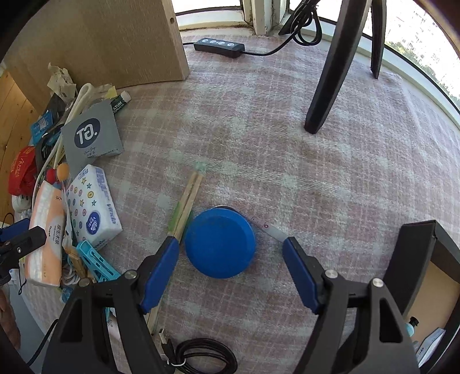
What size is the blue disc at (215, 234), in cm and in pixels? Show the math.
Real size ~ 4.8 cm
Opposite edges: (202, 212), (238, 273)
Size in the image = sqrt((238 - 202)**2 + (273 - 212)**2) = 71 px
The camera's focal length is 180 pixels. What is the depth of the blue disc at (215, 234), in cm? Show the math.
Distance = focal length * real size / size in the image = 180 * 4.8 / 71 = 12.2 cm
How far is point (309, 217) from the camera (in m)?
0.123
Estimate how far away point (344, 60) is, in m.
0.077
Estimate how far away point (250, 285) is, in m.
0.119
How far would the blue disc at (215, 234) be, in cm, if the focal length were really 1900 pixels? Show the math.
Distance = focal length * real size / size in the image = 1900 * 4.8 / 71 = 128.5 cm
